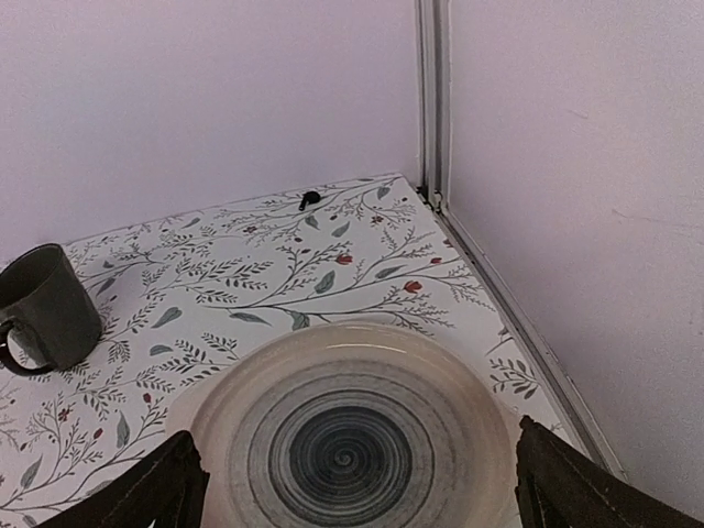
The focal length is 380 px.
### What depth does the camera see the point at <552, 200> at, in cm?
Approx. 26 cm

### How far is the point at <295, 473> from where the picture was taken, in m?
Approx. 0.19 m

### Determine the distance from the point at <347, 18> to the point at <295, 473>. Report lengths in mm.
Approx. 431 mm

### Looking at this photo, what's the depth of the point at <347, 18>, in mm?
Approx. 362 mm

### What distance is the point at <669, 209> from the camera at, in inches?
Approx. 6 in

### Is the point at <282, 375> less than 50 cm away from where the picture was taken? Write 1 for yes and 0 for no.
1

